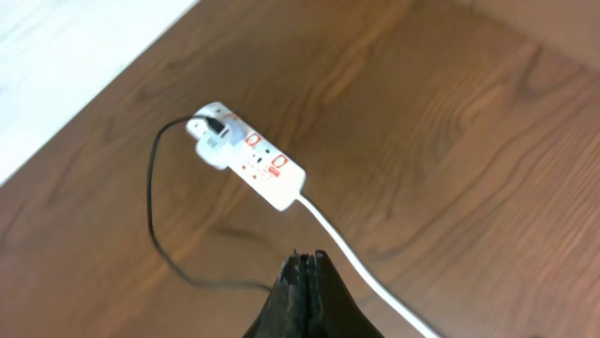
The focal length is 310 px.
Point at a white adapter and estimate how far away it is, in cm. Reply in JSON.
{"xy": [232, 146], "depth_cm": 42.1}
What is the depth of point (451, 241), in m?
0.385
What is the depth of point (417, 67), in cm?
47.0
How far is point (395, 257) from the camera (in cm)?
39.1
